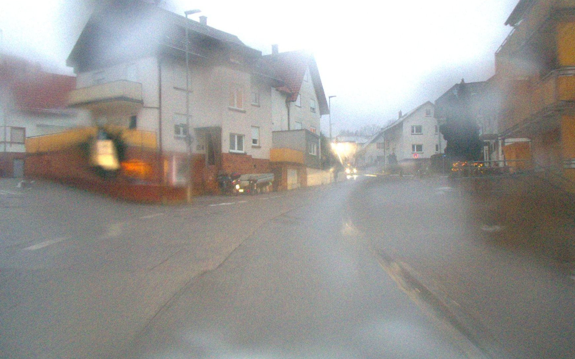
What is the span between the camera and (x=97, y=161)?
2317cm

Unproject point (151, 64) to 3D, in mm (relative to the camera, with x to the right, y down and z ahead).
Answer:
(-7903, -6365, 30788)

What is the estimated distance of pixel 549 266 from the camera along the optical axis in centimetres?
732

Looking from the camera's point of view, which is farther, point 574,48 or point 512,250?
point 574,48

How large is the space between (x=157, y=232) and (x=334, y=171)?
36286 mm

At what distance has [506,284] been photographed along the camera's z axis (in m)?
6.68

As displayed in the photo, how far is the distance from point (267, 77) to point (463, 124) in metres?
16.6

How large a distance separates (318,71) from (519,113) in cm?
3552

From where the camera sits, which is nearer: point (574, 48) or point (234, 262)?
point (234, 262)

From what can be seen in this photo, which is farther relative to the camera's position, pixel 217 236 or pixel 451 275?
pixel 217 236

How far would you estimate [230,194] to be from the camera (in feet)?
97.3

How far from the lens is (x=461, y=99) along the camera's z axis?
43138mm

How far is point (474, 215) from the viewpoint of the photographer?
13.2 m

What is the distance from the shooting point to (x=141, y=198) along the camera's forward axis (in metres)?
21.8

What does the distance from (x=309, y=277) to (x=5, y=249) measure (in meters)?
6.01

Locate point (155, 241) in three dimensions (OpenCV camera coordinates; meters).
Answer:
(-2.73, 1.21, 11.04)

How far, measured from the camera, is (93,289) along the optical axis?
684cm

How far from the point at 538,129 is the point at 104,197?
1882 centimetres

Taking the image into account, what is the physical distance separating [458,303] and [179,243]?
21.5 ft

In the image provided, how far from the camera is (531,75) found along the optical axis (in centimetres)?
2518

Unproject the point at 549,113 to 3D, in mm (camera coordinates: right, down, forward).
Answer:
(8991, -2162, 18196)

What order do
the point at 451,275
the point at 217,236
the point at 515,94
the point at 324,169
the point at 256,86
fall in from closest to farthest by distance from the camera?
1. the point at 451,275
2. the point at 217,236
3. the point at 515,94
4. the point at 256,86
5. the point at 324,169

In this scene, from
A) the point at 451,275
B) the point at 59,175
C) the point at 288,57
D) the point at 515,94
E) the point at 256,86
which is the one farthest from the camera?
the point at 288,57
